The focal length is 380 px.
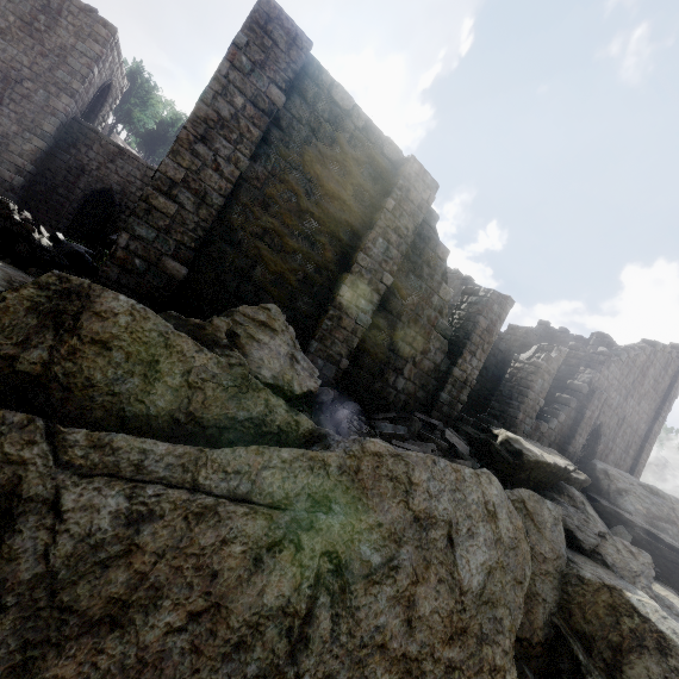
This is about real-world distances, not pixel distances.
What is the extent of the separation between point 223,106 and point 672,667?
1411 cm

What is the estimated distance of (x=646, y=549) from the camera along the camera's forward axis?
14.2 meters

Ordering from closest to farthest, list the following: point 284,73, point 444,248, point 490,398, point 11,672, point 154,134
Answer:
1. point 11,672
2. point 284,73
3. point 444,248
4. point 490,398
5. point 154,134

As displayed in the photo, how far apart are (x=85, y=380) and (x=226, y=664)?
4154 mm

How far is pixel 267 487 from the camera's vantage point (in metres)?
5.63

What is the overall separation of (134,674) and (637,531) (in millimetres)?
17814

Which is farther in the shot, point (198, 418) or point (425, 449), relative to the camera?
point (425, 449)

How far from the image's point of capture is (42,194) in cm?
1992

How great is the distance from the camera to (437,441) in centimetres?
1035

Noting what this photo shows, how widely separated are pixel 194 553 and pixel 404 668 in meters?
3.63

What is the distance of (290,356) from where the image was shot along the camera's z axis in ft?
24.4

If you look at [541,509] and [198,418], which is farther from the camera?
[541,509]

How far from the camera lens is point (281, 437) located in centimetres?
668

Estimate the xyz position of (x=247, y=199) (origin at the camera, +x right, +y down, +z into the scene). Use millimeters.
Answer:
(-2059, -3139, 8702)

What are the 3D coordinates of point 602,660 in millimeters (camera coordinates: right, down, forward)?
(5372, 6556, 7494)

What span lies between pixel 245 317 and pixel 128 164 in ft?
63.1

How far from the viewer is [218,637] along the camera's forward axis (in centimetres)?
458

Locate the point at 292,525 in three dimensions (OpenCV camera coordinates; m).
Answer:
(-0.68, 2.75, 5.57)

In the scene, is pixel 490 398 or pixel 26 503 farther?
pixel 490 398

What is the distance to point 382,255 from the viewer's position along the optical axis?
10.4 meters

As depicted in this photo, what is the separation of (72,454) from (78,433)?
0.89 ft

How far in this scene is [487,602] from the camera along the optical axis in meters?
6.64

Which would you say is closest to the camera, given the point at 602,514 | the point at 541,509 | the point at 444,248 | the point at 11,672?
the point at 11,672
